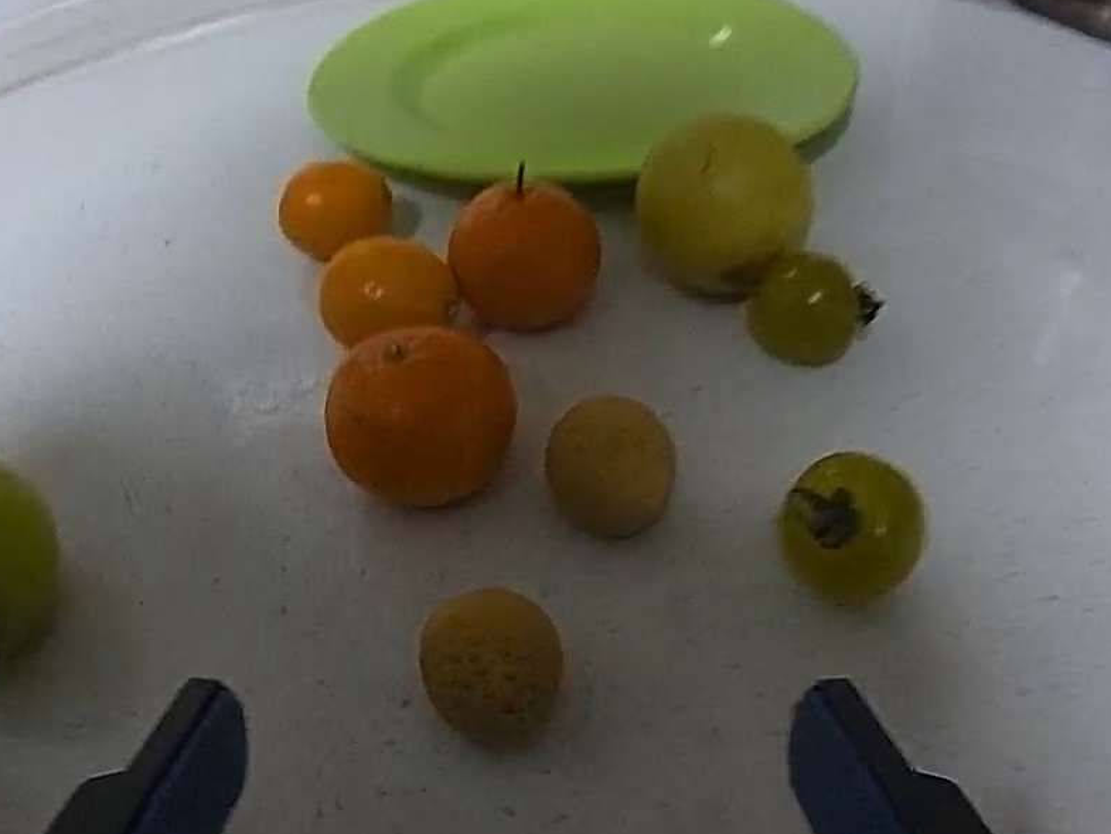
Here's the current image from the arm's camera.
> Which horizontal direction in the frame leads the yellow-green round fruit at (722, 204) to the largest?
left
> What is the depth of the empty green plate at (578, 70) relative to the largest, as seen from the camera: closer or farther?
farther
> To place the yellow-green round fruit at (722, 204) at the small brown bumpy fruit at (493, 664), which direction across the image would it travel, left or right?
left
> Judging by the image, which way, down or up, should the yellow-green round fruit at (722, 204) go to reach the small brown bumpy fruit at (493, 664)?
down
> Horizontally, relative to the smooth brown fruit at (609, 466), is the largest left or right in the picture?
left
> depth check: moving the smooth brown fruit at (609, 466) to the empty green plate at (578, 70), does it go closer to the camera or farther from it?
farther
